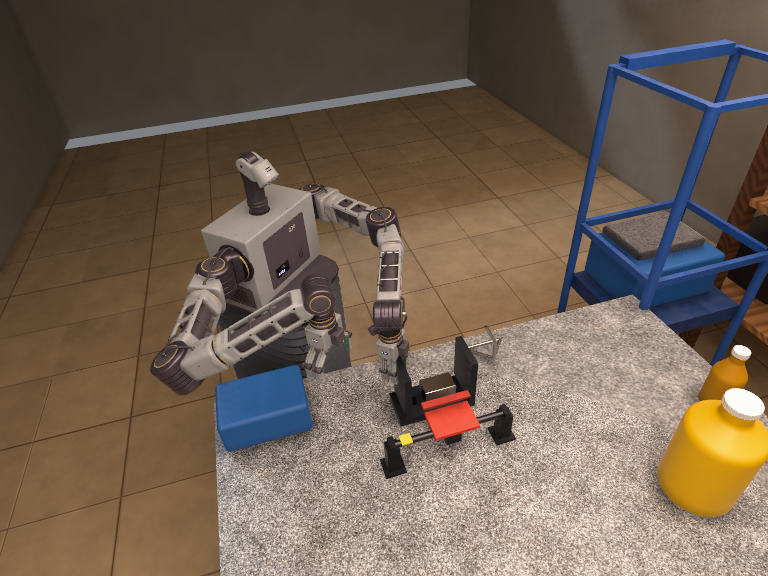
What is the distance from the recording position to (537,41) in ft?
16.041

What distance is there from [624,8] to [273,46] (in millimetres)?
3659

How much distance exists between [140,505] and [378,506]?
1.393 m

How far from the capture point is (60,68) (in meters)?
5.252

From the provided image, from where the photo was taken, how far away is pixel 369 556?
1228 millimetres

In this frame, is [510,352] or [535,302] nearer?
[510,352]

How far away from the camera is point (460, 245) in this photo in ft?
11.776

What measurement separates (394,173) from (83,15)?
11.676 feet

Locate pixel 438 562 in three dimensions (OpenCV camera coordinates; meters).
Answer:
(0.130, 0.655, 1.209)

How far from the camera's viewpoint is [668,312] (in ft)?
6.735

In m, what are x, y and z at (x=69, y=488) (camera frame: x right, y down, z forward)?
(-1.407, 0.897, 2.265)

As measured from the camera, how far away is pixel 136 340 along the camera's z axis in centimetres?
300.5

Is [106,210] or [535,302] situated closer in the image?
[535,302]

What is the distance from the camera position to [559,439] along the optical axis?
4.762 ft

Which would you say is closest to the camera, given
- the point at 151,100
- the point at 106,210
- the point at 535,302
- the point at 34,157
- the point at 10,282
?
the point at 535,302

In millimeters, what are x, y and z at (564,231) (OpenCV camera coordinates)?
(1303, -408, 3654)

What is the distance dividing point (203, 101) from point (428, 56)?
2.758 m

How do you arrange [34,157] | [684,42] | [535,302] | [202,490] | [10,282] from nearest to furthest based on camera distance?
1. [202,490]
2. [535,302]
3. [684,42]
4. [10,282]
5. [34,157]

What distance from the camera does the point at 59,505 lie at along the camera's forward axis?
2204 millimetres

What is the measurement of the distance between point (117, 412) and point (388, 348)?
1.889 meters

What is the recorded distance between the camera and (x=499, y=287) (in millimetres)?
3199

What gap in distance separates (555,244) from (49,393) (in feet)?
10.566
